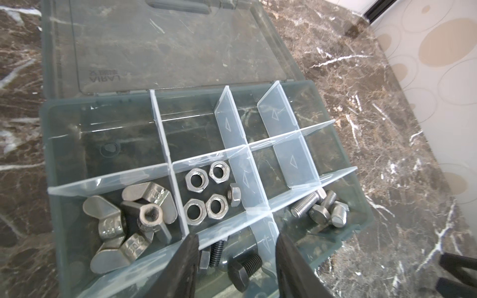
On a mirror-reversed display of this view, which side of the marble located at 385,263 would the silver nut located at 199,172 show up on, right or left?
A) left
B) right
B
If you scatter-plot the objects' pixel coordinates on matplotlib's default y-up axes without inverting them, which of the marble or the silver nut located at 199,172 is plotted lower?
A) the marble
B) the silver nut
B
If crop_x is updated from the silver nut located at 199,172's center x to the marble's center x, does the crop move toward the left or right?
A) left
B) right
B
To look directly at the grey organizer box located at 118,140, should a person sharing the camera's viewpoint turn left or right?
A) left
B) right
A
